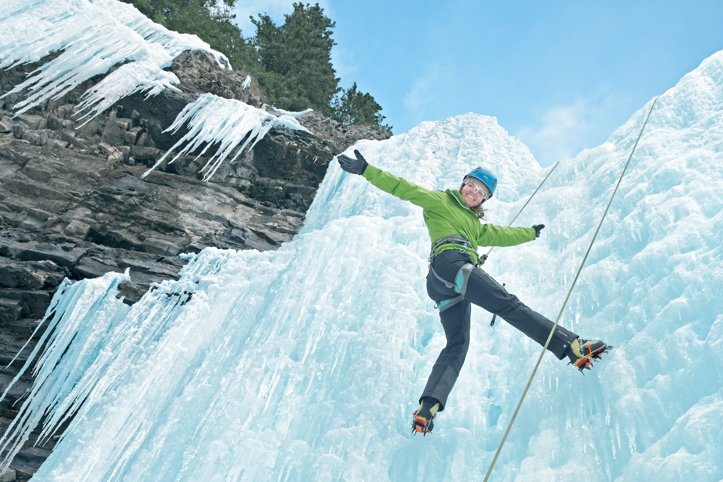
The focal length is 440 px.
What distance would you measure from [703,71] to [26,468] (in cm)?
796

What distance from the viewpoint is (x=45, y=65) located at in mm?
7613

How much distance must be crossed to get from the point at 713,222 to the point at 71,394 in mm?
5554

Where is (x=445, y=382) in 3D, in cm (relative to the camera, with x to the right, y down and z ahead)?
(54, 92, 282)

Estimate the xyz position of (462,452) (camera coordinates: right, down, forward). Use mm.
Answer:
(661, 1384, 2848)

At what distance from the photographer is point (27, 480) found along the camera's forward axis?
370 cm

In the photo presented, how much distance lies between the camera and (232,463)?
296cm

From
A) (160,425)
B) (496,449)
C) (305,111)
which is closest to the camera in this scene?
(496,449)

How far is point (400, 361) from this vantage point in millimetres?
3432

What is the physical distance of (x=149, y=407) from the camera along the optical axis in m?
3.65

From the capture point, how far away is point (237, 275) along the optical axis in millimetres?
4934

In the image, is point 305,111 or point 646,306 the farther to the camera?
point 305,111

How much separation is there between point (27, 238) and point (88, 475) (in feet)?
11.5

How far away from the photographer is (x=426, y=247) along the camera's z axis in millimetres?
4793

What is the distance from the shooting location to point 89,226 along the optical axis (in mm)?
5895

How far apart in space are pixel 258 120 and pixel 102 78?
2881mm

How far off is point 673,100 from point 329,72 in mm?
14722

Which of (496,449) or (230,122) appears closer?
(496,449)

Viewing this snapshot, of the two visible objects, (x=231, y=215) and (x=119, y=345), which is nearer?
(x=119, y=345)

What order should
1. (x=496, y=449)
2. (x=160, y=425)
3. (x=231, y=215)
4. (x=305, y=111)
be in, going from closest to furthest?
1. (x=496, y=449)
2. (x=160, y=425)
3. (x=231, y=215)
4. (x=305, y=111)

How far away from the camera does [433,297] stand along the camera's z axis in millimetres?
3283

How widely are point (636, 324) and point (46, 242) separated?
6.38m

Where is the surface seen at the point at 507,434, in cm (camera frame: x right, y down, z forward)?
(84, 112, 250)
